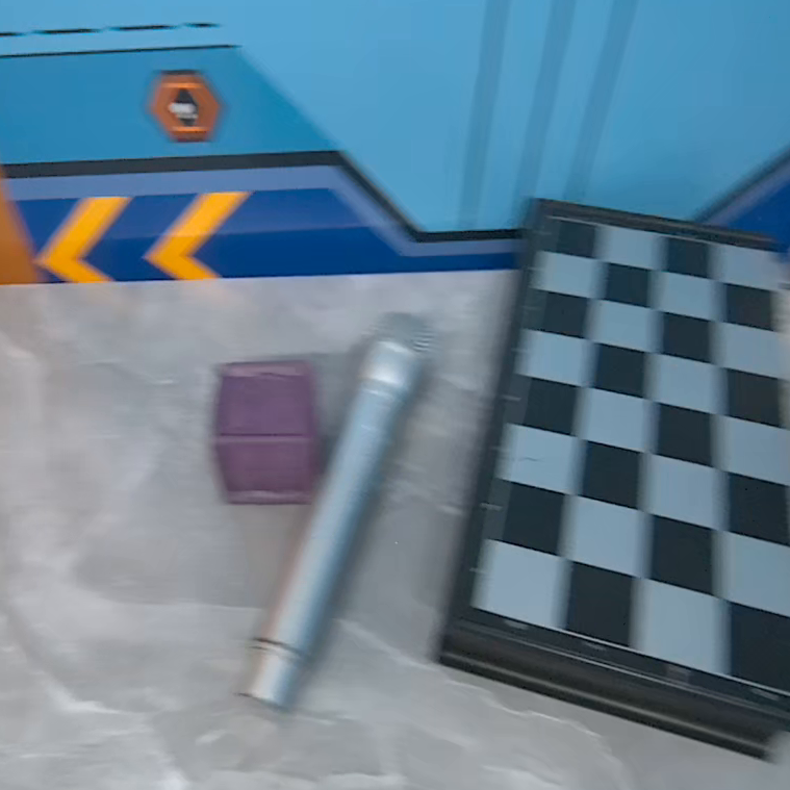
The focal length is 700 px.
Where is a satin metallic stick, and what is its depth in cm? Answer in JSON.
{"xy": [338, 512], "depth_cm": 36.6}
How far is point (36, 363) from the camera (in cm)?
47.4
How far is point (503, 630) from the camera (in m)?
0.320
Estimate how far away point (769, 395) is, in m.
0.387
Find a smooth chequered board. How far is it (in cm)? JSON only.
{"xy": [642, 457], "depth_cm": 37.0}
